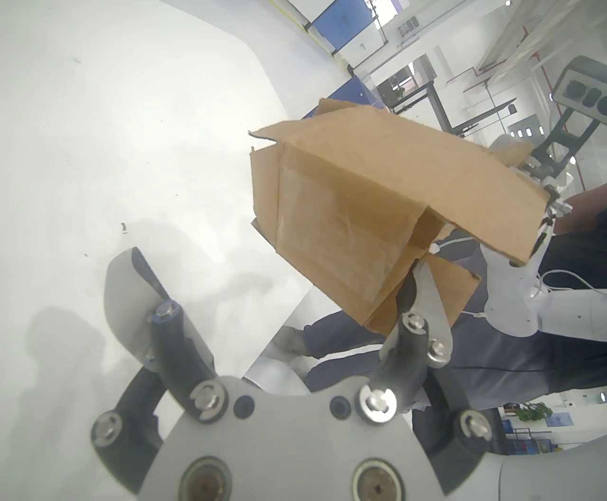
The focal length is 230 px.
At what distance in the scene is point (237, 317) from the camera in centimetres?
29.2

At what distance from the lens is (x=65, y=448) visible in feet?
0.462

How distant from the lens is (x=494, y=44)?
454.2 centimetres

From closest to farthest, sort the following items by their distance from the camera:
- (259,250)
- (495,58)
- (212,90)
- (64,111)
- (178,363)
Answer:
(178,363)
(64,111)
(259,250)
(212,90)
(495,58)

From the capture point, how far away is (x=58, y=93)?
207 mm

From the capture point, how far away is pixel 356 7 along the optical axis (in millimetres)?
3544

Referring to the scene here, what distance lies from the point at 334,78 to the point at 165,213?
17.451ft

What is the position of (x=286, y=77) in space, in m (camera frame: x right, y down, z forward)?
(-0.095, -2.019, 2.581)

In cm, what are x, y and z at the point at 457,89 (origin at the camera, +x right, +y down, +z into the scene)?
(407.0, -400.1, 533.6)

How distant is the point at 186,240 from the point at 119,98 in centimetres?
19.1

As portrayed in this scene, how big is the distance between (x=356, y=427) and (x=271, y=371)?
0.733 metres

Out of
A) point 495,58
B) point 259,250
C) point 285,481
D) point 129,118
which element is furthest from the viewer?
point 495,58

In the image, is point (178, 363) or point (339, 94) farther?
point (339, 94)

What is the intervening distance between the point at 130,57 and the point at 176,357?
0.414m

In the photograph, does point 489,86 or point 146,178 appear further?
point 489,86

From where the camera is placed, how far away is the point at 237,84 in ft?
1.542

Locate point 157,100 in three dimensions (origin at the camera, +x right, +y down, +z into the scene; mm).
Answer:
(-191, -208, 303)

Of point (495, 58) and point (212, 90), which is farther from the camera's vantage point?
point (495, 58)

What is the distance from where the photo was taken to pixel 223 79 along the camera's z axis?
0.438 meters

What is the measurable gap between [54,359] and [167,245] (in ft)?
0.445

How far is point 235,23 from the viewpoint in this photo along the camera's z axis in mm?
2071

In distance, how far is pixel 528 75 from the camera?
4452 millimetres

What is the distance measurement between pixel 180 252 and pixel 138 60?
0.935ft
